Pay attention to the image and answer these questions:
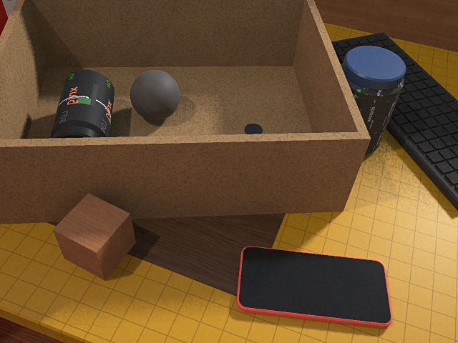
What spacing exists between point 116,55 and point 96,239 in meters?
0.354

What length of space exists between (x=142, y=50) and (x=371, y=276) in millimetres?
456

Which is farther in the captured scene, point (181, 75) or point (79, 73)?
point (181, 75)

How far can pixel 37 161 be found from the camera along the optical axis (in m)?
0.446

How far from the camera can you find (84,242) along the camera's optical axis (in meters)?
0.441

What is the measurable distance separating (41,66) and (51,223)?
27.0 centimetres

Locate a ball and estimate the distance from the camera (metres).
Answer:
[154, 95], 0.589 metres

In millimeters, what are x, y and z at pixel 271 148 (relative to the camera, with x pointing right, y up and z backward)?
(42, 22, -460)

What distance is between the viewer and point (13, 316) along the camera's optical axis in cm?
45.4

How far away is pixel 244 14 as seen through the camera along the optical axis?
2.185 feet

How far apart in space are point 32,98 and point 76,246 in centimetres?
27.7

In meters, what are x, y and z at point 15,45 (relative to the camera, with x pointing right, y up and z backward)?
(-0.263, 0.156, -0.571)

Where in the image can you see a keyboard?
[420, 117]

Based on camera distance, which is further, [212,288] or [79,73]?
[79,73]

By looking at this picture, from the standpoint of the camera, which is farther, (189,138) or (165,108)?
(165,108)

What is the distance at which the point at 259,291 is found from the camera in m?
0.465

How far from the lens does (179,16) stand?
0.660 metres

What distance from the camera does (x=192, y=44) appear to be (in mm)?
696

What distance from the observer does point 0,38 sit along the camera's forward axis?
0.547 metres
